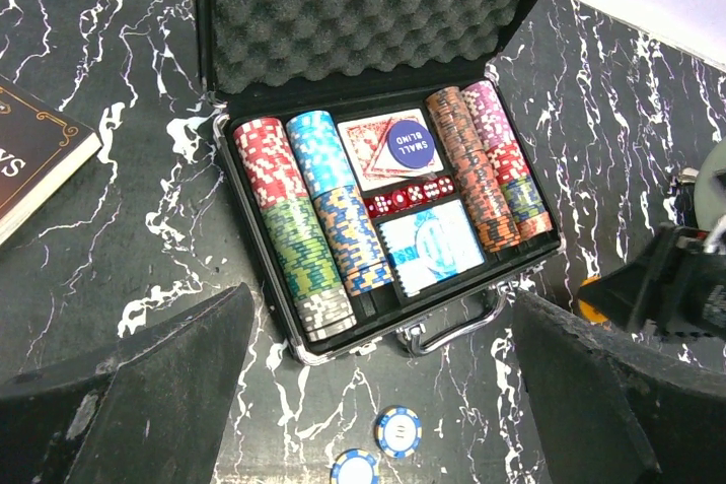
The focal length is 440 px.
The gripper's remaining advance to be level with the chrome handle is 0.09 metres.
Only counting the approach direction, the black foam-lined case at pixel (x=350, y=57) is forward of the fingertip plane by 0.28 metres.
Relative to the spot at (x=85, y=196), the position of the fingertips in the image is lower.
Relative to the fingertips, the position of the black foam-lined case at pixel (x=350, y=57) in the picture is higher.
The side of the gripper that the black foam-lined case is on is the left.
